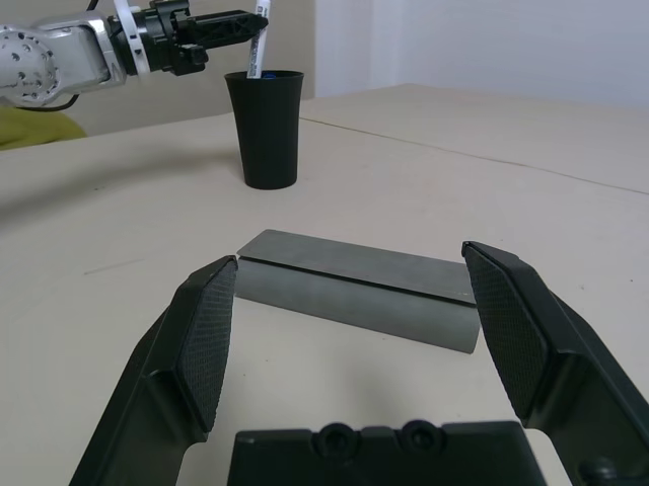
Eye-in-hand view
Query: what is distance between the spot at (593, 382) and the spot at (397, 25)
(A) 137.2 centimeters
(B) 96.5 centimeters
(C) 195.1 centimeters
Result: A
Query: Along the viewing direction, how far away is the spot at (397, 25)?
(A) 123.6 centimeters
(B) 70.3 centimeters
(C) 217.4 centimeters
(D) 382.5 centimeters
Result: A
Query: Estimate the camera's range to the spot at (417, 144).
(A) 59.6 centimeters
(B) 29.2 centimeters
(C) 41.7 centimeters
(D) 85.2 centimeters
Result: A
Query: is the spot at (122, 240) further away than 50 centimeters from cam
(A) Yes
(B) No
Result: B
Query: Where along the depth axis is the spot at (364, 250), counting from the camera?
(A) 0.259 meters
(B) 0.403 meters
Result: A
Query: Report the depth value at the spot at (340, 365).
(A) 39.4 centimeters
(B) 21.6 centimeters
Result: B
